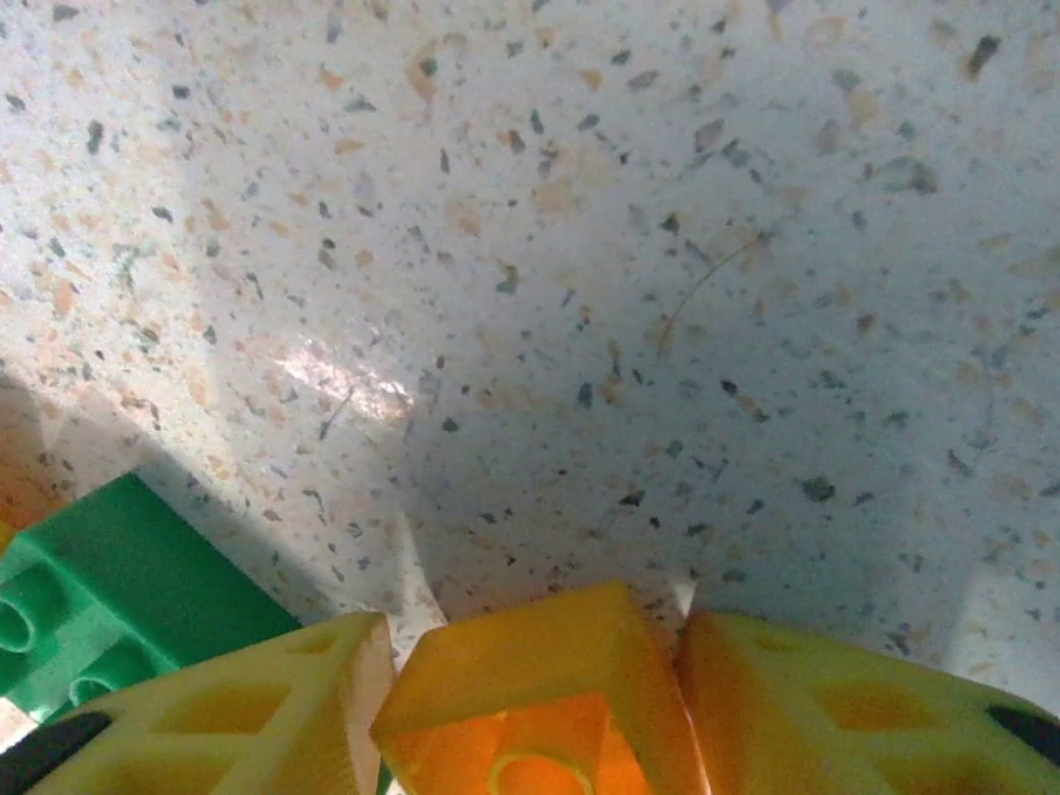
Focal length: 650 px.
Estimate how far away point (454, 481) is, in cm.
9.0
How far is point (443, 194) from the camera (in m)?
0.077
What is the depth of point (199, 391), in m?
0.095
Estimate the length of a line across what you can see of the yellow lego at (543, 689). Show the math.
Actual span ≈ 3.9 cm
Opposite edges: (393, 689), (678, 689)
Apparent span = 678 − 393 = 285 px
